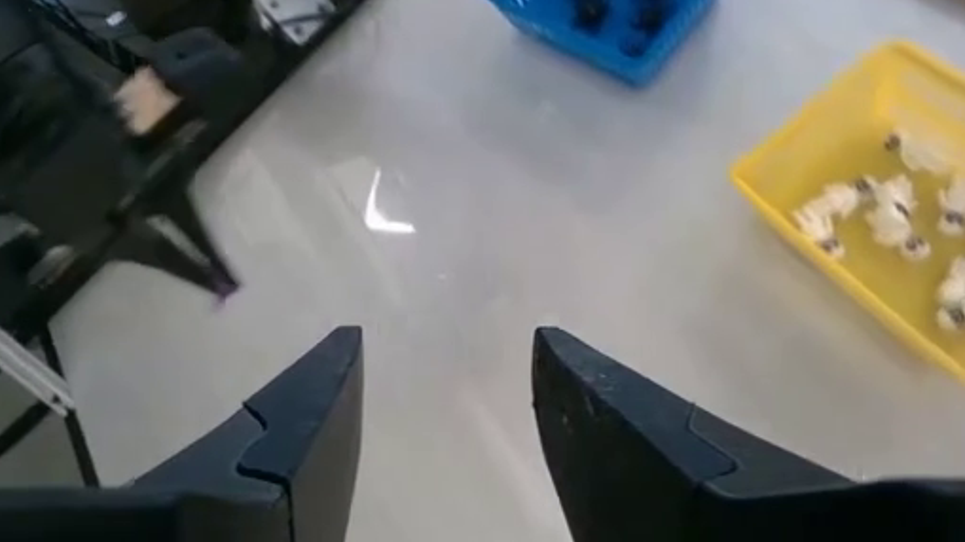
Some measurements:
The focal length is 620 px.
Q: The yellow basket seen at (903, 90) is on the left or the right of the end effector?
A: Horizontally, the yellow basket is offset from the gripper to the right.
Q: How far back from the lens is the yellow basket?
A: The estimated depth of the yellow basket from the camera is 34 centimeters.
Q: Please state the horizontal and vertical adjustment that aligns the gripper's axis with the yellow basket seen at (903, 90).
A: To line the gripper up with the yellow basket seen at (903, 90) in its own frame, it should move 26 centimeters to the right and 3 centimeters up.
